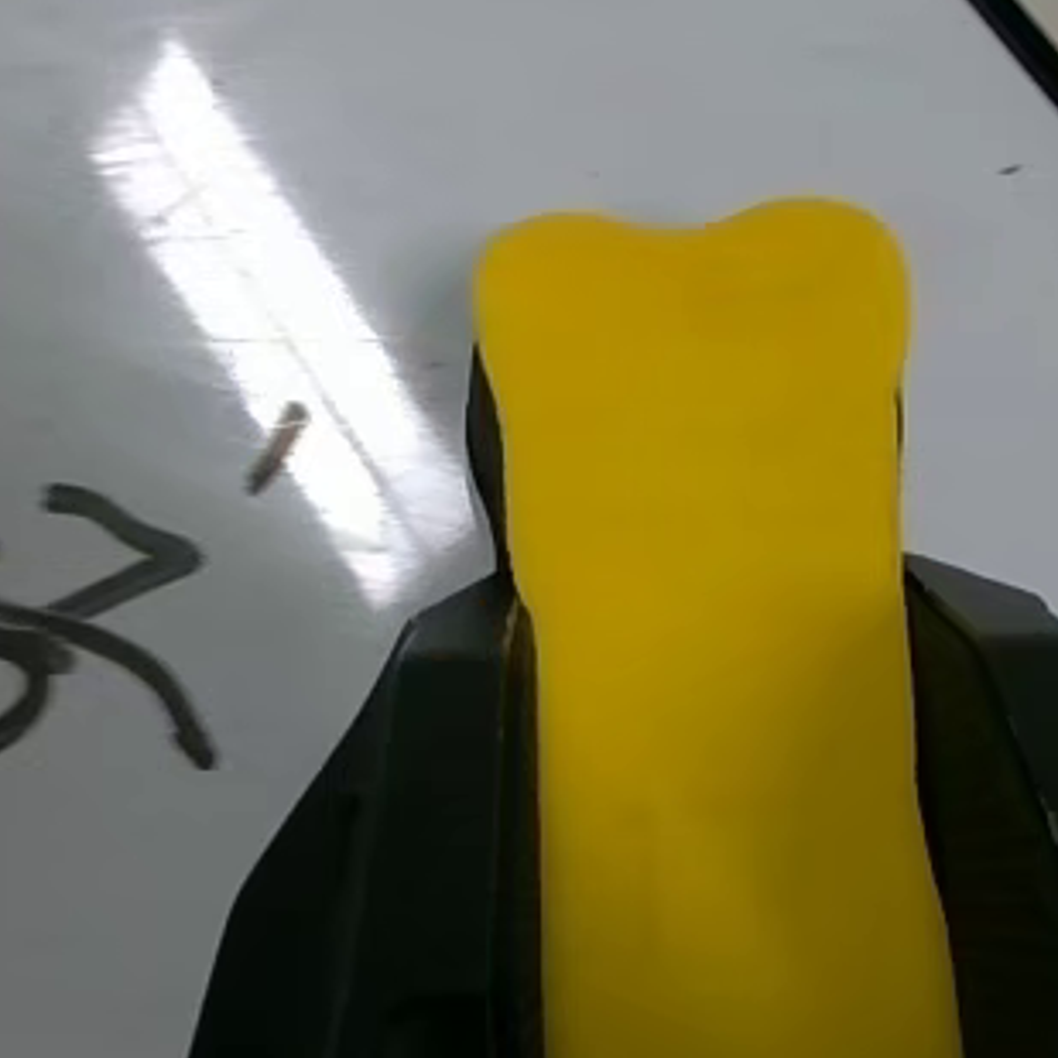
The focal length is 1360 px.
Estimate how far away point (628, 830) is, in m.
0.081
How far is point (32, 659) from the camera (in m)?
0.102
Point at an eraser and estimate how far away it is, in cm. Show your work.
Pixel: (707, 707)
Opposite edges: (534, 704), (913, 678)
Size in the image = √((913 − 534)² + (704 − 678)²) = 380 px
Actual size ≈ 2.4 cm
Distance = focal length × actual size ÷ size in the image = 1360 × 2.4 ÷ 380 = 8.6 cm
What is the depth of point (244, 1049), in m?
0.061
